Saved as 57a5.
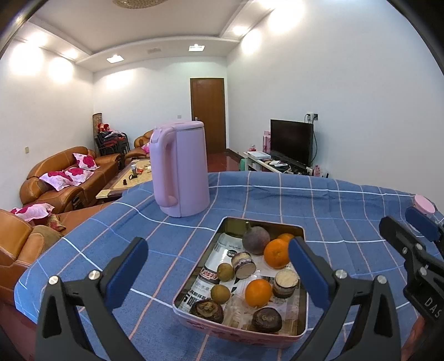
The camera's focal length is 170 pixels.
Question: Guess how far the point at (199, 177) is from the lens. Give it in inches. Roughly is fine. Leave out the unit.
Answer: 16

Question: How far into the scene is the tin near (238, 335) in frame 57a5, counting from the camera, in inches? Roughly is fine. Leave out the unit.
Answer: 5

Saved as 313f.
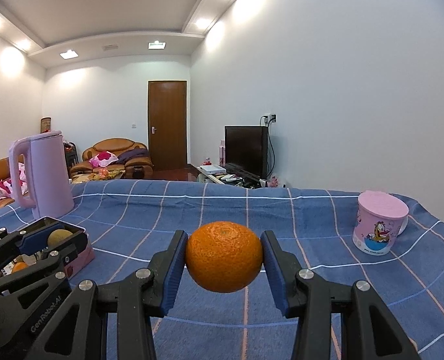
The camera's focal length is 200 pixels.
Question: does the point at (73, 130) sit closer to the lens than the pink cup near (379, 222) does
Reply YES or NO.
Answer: NO

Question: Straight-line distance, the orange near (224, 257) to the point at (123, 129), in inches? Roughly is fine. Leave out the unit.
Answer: 174

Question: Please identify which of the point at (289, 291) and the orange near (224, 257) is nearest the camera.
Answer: point at (289, 291)

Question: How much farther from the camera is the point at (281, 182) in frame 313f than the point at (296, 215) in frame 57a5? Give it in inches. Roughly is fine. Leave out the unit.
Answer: 49

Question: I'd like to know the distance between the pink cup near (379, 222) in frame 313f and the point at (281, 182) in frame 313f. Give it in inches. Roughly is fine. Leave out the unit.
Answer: 55

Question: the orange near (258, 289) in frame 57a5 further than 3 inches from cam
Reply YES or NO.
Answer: YES

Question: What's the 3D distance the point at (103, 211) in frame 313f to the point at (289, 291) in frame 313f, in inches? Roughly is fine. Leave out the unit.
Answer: 18

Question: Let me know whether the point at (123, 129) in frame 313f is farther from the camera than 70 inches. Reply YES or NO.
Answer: YES

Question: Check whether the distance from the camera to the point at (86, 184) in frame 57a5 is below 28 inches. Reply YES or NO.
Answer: NO

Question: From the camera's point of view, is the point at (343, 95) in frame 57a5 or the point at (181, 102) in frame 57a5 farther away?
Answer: point at (181, 102) in frame 57a5

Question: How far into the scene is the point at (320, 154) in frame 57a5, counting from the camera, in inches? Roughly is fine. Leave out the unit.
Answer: 58

